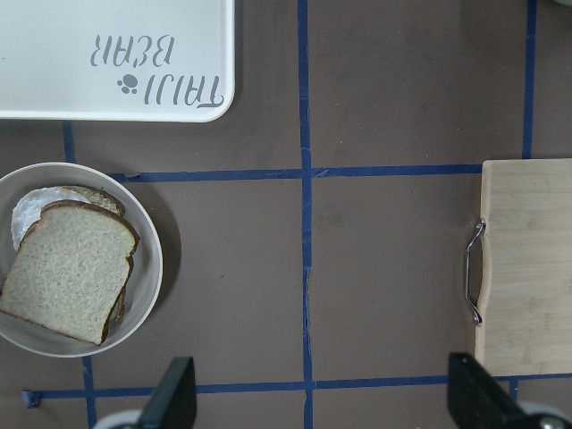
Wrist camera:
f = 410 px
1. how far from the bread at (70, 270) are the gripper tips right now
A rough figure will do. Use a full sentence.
Distance from the claw tips to the bread at (70, 270) is estimated at 13 in.
